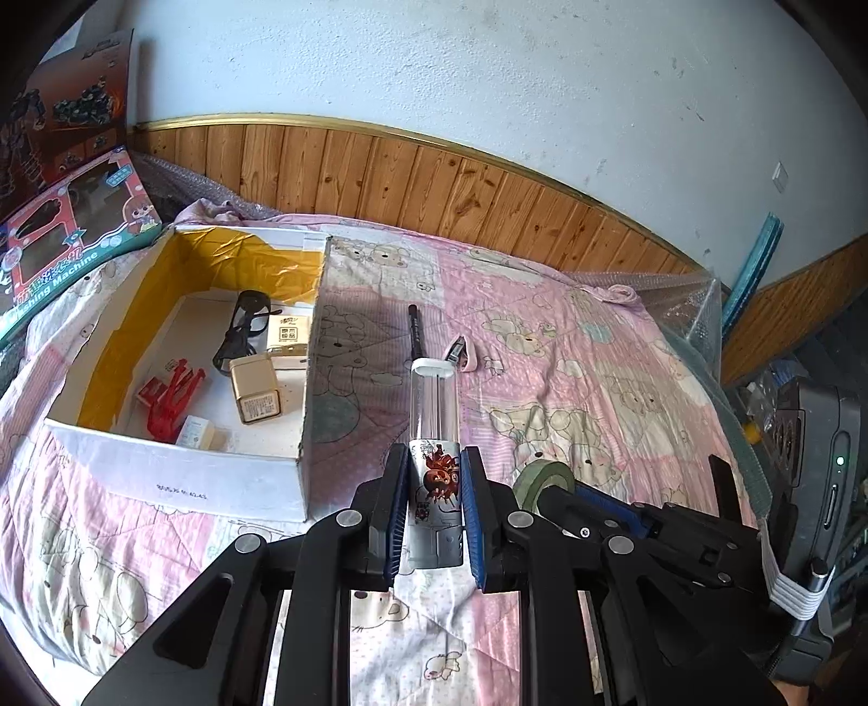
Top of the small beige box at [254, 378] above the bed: 47 millimeters.
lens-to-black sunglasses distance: 383 millimeters.
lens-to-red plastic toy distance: 250 millimeters.
